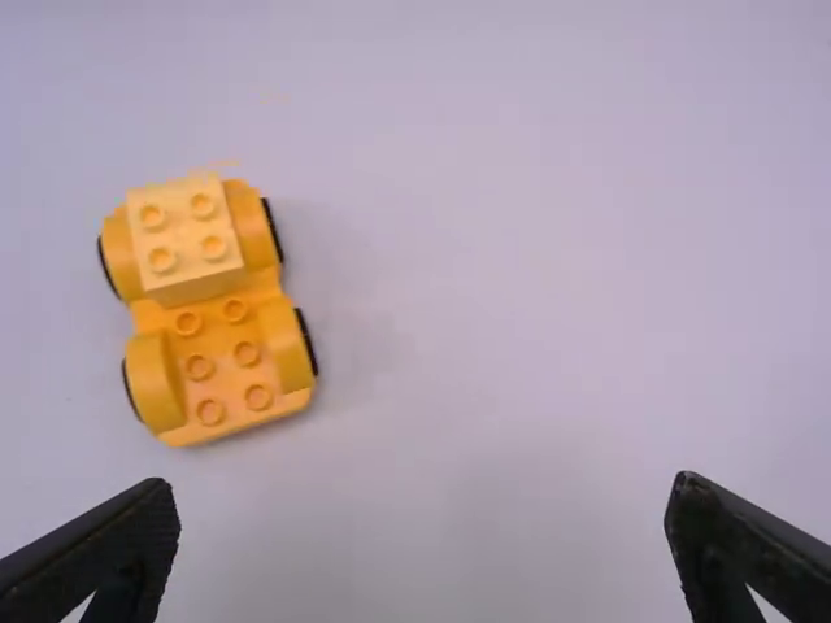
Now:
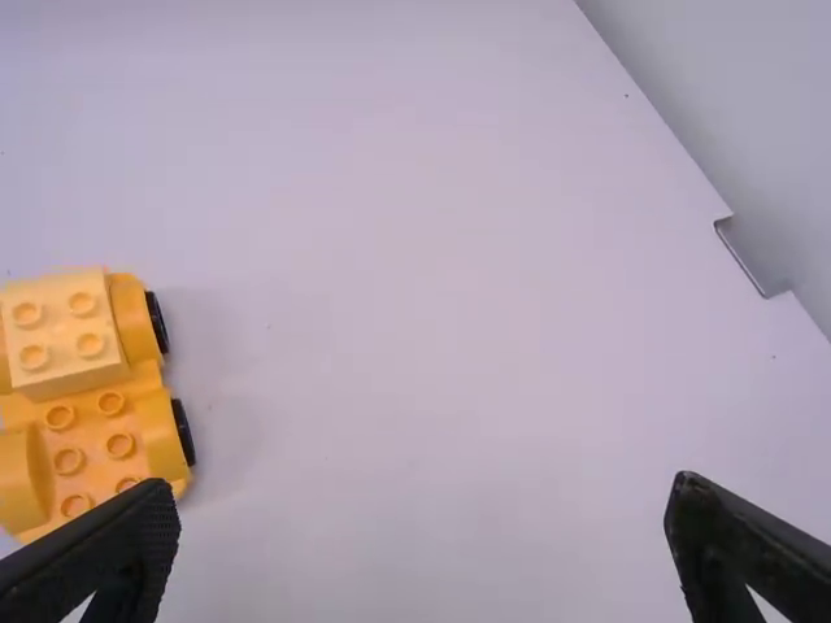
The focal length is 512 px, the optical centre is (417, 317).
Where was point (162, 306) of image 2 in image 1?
[277, 213]
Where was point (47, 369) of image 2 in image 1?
[174, 272]
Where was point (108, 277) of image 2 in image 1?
[224, 182]
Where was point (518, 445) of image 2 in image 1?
[655, 368]
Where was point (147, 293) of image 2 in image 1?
[262, 199]
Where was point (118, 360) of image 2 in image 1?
[240, 264]
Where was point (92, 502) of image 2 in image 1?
[224, 408]
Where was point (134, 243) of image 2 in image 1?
[243, 150]
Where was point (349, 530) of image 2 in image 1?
[474, 448]
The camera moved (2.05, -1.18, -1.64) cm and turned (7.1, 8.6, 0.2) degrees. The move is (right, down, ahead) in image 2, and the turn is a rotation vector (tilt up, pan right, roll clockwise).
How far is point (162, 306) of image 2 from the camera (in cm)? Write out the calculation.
In image 1: (277, 213)
Lens distortion: small
With the camera's turn undone = (277, 213) rotated by (-7.1, -8.6, -0.2) degrees = (193, 275)
Disparity in x = 193 − 162 = 31 px
Pixels from centre = 193 − 417 = -224 px
Depth = (focal length × move right − pixels from centre × move ahead) ÷ disparity = (512 × 2.05 − (-224) × (-1.64)) ÷ 31 = (1049.6 − 367.36) ÷ 31 = 682.24 ÷ 31 = 22.0 cm
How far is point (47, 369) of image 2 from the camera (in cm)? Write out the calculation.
In image 1: (174, 272)
Lens distortion: small
With the camera's turn undone = (174, 272) rotated by (-7.1, -8.6, -0.2) degrees = (73, 336)
Disparity in y = 336 − 369 = -33 px
Pixels from centre = 336 − 317 = 19 px
Depth = (focal length × move down − pixels from centre × move ahead) ÷ disparity = (512 × (-1.18) − 19 × (-1.64)) ÷ (-33) = (-604.16 − (-31.16)) ÷ (-33) = -573 ÷ (-33) = 17.4 cm
